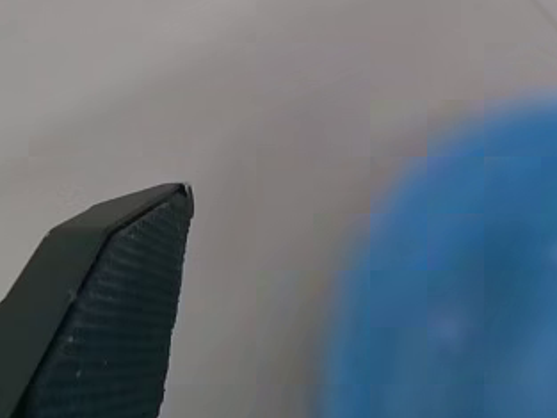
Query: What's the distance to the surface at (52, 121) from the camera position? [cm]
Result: 18.3 centimetres
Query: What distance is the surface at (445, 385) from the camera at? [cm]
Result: 17.7 centimetres
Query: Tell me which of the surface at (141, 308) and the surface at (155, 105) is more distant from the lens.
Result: the surface at (155, 105)
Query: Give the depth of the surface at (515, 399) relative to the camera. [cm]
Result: 18.1 centimetres
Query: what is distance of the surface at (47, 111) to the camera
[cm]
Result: 18.4 centimetres
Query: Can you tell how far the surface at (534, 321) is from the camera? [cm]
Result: 18.7 centimetres
